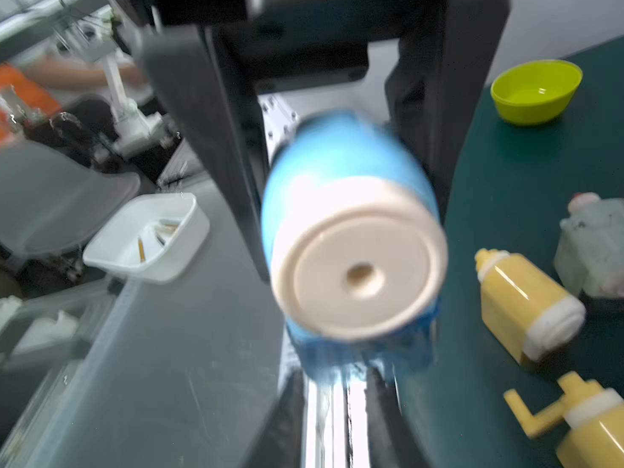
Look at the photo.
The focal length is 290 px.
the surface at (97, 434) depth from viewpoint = 41 centimeters
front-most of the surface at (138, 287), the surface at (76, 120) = the surface at (138, 287)
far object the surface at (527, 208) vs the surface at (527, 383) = the surface at (527, 208)
